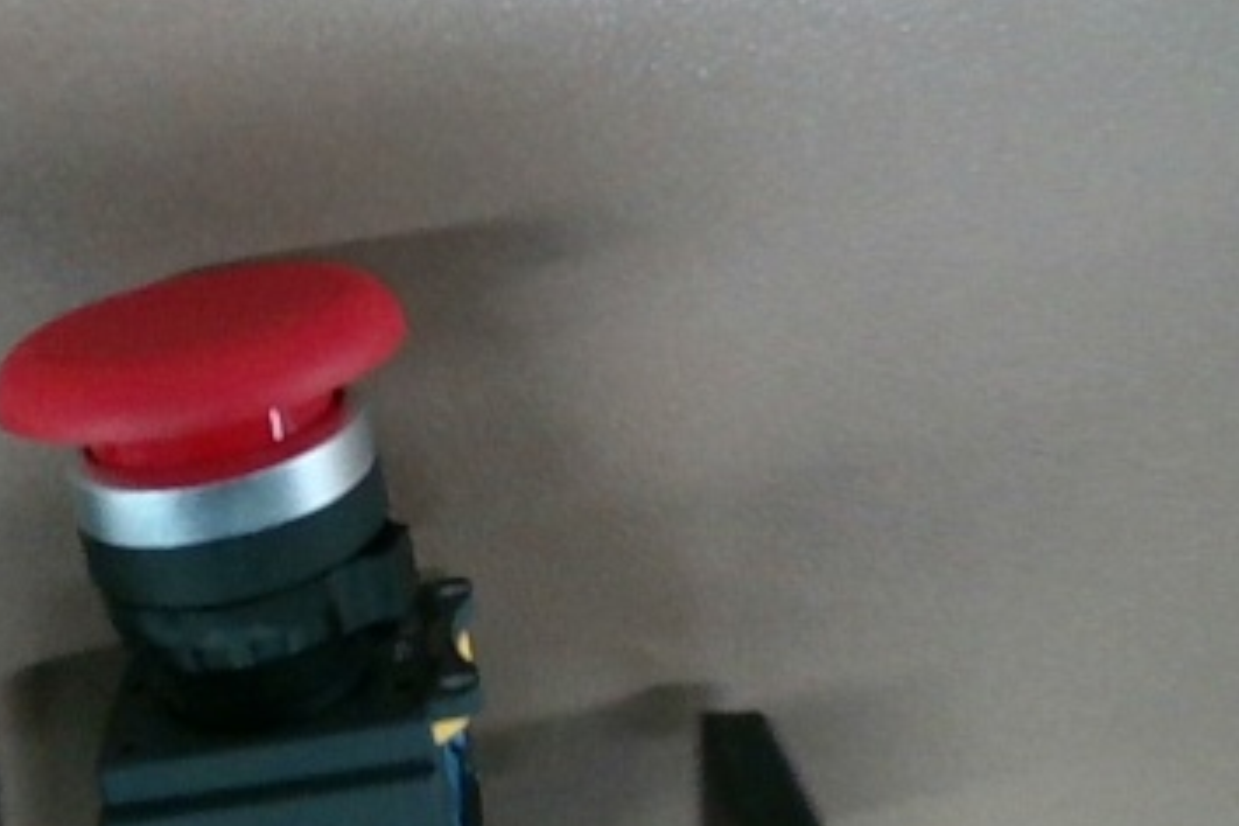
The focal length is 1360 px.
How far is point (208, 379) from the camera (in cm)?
12.3
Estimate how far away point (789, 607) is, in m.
0.155
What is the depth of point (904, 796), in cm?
15.9
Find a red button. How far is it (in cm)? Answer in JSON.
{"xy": [204, 376], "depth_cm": 12.3}
